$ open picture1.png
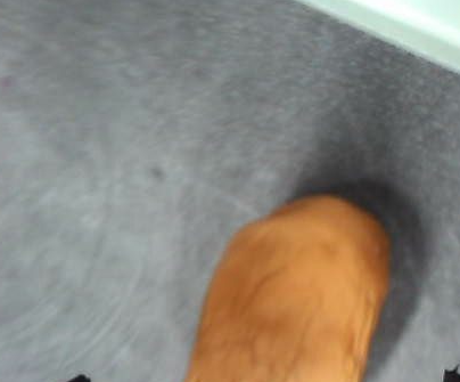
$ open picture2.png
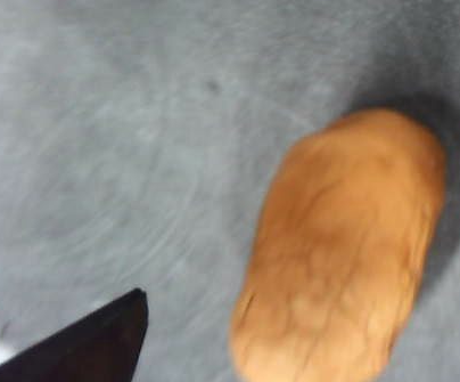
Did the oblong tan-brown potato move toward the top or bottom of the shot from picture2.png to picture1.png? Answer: bottom
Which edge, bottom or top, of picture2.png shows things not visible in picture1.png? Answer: bottom
